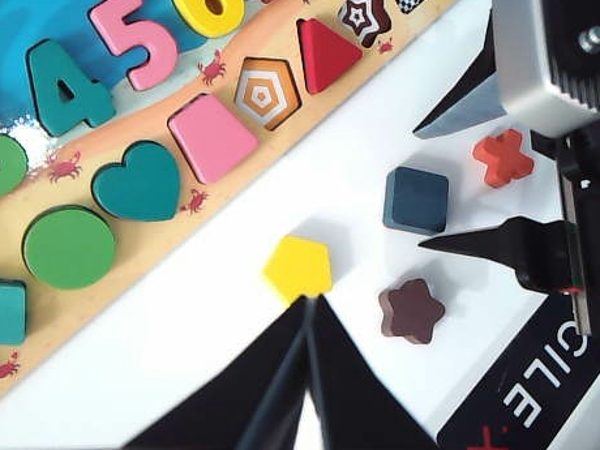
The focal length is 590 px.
the spot at (17, 3) range from camera:
23.6 cm.
the spot at (11, 390) range from camera:
24.5 cm.
the spot at (86, 59) range from camera:
24.7 cm.
